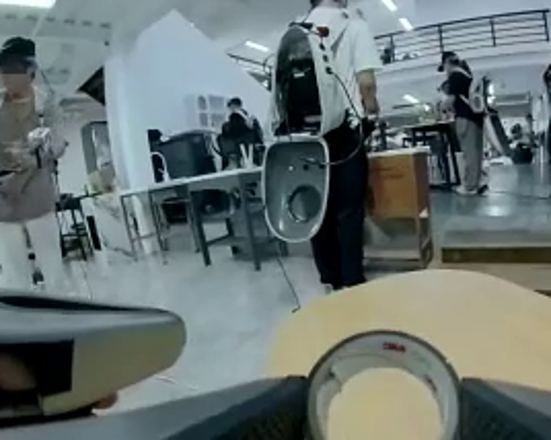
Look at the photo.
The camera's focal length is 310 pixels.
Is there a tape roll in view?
Yes.
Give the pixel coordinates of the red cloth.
This image doesn't seem to have a red cloth in it.
